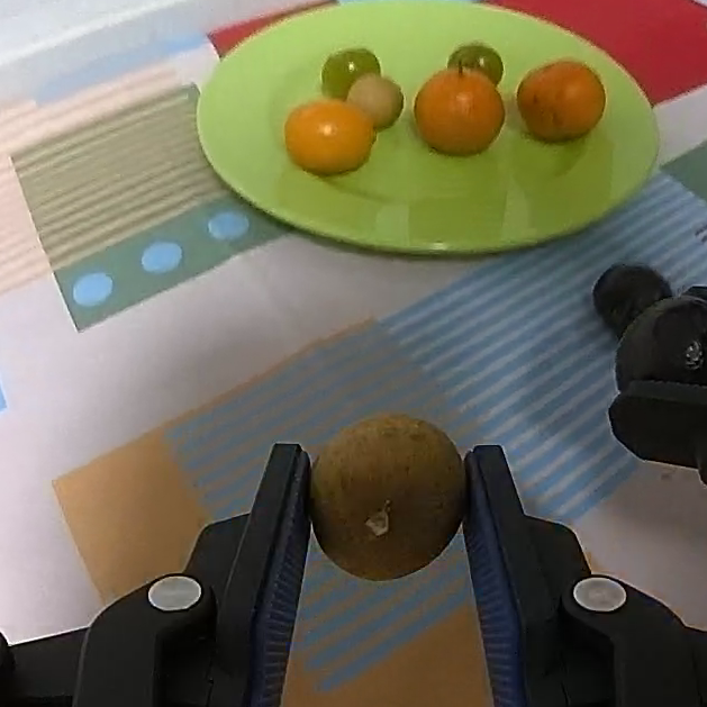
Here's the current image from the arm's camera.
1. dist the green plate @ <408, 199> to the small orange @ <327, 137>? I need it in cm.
approx. 4.2 cm
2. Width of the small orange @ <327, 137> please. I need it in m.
approx. 0.038 m
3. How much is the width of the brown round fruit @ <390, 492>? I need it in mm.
approx. 25 mm
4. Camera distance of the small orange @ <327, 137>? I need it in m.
approx. 0.276 m
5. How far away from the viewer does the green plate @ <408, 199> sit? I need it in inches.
approx. 11.1 in
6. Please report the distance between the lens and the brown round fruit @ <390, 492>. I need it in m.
approx. 0.103 m
